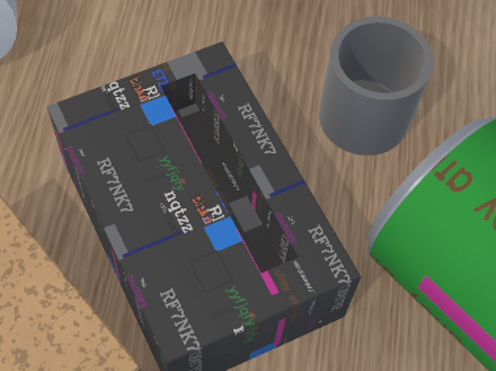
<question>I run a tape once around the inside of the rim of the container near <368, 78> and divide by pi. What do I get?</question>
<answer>3.3 cm</answer>
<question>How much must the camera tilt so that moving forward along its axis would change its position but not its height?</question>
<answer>60 degrees</answer>
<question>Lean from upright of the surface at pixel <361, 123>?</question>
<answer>1 degree</answer>
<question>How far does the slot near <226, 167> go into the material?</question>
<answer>1.9 cm</answer>
